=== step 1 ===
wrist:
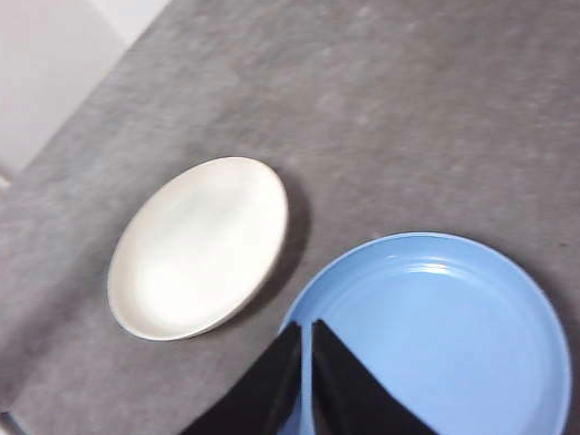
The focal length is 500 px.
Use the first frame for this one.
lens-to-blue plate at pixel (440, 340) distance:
349 millimeters
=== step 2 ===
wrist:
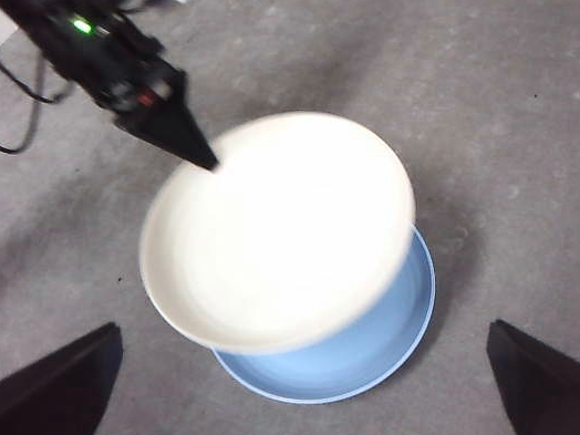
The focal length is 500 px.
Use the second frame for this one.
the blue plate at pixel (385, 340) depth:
402 millimeters
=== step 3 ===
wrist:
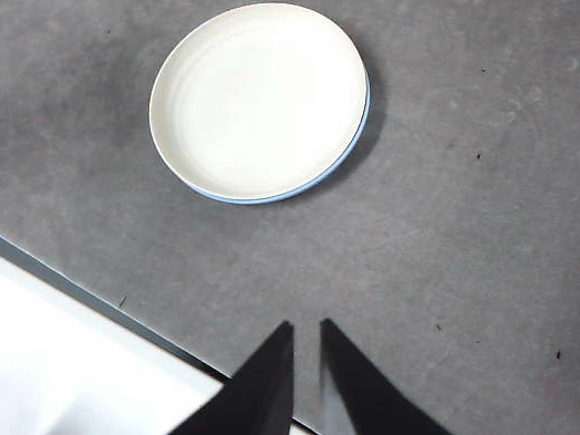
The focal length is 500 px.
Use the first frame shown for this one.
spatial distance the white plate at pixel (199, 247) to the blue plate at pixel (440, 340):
260 millimeters
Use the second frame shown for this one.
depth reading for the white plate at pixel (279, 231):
380 millimeters
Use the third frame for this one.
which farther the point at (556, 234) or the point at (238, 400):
The point at (556, 234)
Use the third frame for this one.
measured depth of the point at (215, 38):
507 millimeters
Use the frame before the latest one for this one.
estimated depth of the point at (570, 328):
378 millimeters
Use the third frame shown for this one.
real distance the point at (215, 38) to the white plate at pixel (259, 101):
88 millimeters
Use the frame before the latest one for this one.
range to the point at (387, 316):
413 millimeters
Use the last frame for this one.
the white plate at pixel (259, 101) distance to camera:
479 millimeters
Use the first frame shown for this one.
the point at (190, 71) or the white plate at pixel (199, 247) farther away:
The point at (190, 71)
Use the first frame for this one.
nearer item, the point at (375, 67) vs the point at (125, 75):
The point at (375, 67)
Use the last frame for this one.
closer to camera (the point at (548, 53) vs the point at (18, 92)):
The point at (548, 53)
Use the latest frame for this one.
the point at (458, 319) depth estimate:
370 millimeters
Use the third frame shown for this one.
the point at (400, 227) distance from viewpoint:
408 millimeters
